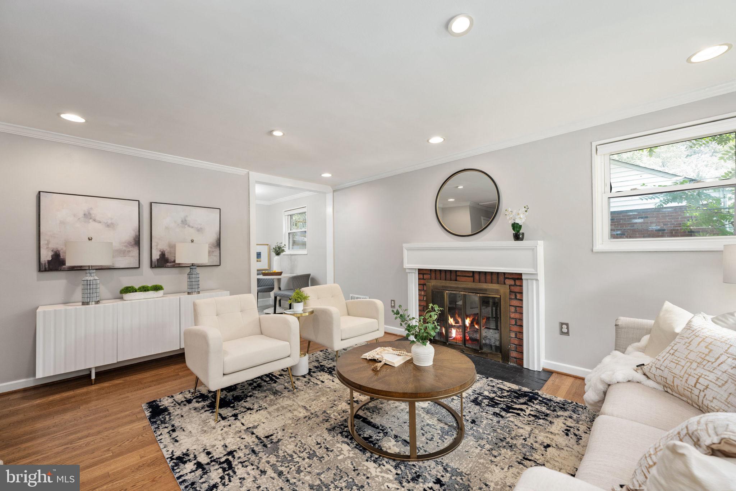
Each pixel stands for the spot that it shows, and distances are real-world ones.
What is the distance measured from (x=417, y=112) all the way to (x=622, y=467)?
2.51m

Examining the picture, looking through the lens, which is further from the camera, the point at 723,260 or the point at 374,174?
the point at 374,174

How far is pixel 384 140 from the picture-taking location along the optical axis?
3.32 m

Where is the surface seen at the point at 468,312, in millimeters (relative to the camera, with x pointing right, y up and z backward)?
(1198, -799, -3703)

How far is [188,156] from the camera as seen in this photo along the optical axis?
3760 mm

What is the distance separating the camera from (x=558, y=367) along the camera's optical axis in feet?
10.0

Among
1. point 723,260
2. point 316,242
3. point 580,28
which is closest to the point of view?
point 580,28

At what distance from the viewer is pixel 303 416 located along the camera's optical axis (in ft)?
7.56

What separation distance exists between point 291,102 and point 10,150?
2.73 m

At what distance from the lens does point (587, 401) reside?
1.83m

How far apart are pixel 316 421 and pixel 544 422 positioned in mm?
1591

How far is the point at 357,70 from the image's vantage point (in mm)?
2031

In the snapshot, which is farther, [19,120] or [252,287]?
[252,287]

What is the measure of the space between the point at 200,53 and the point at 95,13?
0.46m

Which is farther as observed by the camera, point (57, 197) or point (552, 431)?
point (57, 197)

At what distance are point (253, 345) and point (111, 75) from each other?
7.08ft

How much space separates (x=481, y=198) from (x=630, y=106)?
1480 mm

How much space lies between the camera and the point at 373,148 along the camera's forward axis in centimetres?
358

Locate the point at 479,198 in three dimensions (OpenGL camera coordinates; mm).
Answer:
(1305, 549, -3633)

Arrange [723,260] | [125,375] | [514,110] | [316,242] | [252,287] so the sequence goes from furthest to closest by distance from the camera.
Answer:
1. [316,242]
2. [252,287]
3. [125,375]
4. [514,110]
5. [723,260]

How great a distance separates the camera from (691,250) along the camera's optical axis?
95.0 inches

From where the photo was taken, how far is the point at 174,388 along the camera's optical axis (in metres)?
2.86

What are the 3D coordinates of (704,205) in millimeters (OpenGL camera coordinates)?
(2657, 317, -2457)
